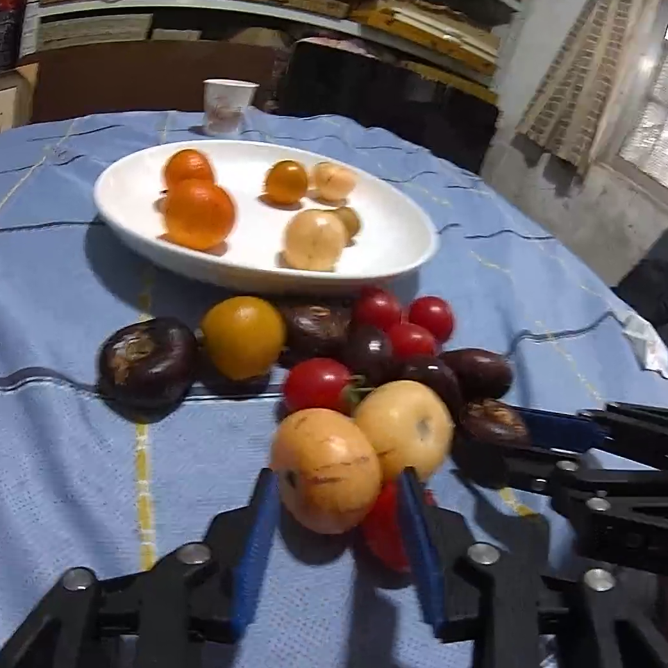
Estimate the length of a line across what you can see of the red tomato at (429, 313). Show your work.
Physical size ~ 2.9 cm
Edge pixels: (412, 302), (453, 328)
Size in the image = sqrt((453 - 412)**2 + (328 - 302)**2) = 49 px
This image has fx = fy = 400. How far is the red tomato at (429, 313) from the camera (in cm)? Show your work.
Depth = focal length * physical size / size in the image = 400 * 2.9 / 49 = 23.7 cm
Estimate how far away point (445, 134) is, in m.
1.381
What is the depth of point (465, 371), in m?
0.182
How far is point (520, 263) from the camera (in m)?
0.376
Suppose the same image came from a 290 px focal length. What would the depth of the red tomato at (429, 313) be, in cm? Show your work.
Depth = focal length * physical size / size in the image = 290 * 2.9 / 49 = 17.2 cm
